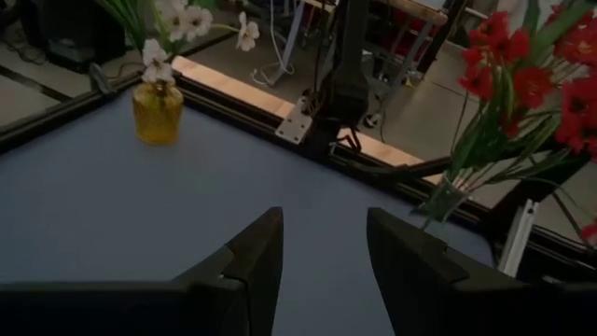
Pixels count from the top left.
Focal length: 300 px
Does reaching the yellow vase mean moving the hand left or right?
left
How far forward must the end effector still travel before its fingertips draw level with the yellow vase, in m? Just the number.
0.355
